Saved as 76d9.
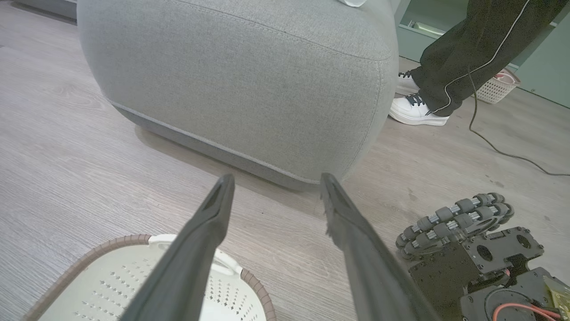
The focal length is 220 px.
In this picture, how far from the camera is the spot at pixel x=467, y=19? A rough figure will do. Maybe 65 centimetres.
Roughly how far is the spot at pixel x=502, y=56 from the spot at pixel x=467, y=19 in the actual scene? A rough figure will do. It's about 16 centimetres.
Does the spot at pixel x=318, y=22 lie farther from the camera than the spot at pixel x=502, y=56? No.
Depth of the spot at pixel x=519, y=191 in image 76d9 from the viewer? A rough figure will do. It's roughly 69 centimetres from the lens.
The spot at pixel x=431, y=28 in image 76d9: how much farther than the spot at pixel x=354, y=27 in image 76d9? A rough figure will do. It's 106 centimetres deeper.
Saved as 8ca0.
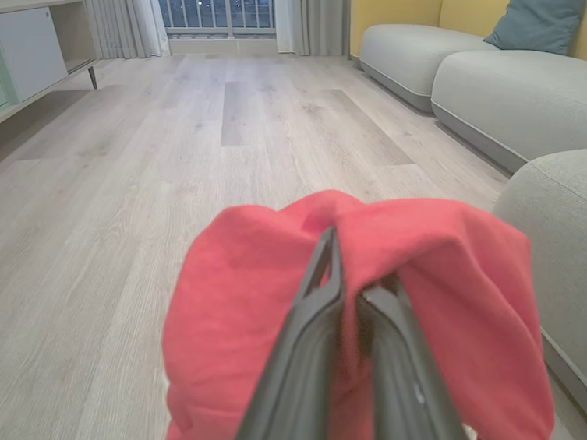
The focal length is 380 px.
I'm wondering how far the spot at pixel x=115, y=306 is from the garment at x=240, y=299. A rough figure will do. They're about 84 centimetres apart.
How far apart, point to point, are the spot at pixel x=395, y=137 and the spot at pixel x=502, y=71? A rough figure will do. It comes to 52 centimetres.
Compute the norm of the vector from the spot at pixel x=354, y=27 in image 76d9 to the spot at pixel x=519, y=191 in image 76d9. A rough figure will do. They're about 85 centimetres apart.
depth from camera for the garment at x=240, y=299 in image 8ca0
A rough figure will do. Around 11 centimetres.
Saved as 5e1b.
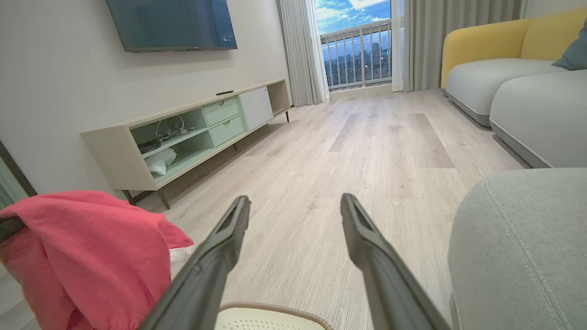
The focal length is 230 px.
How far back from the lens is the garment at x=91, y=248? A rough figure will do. Maybe 18 centimetres.
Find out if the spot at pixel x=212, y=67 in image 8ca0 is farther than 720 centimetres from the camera No.
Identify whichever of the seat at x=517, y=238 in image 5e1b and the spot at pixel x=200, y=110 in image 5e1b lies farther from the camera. My answer is the spot at pixel x=200, y=110 in image 5e1b.
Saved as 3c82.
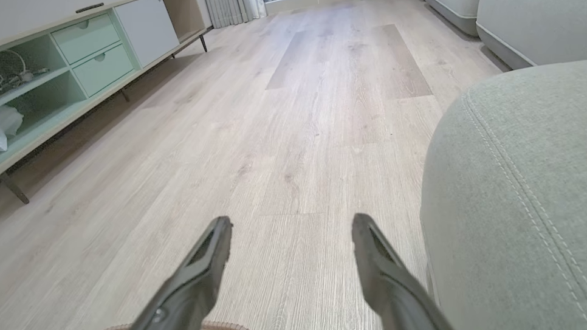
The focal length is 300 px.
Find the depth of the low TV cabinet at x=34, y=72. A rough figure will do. 127 centimetres or so.
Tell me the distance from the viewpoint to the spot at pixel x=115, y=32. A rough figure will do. Its depth is about 156 centimetres.
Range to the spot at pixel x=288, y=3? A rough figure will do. Roughly 348 centimetres.
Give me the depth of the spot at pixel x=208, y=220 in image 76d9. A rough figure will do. Looks like 9 centimetres.
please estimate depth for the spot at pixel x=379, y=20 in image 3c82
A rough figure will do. Maybe 230 centimetres.
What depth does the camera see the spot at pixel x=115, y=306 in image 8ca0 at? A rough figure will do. 86 centimetres from the camera.
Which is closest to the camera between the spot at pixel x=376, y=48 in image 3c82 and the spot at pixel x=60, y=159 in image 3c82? Looks like the spot at pixel x=60, y=159 in image 3c82.
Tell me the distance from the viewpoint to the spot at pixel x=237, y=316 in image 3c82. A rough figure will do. The spot at pixel x=237, y=316 in image 3c82 sits about 56 centimetres away.
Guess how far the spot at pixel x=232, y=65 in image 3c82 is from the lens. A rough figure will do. Close to 208 centimetres.
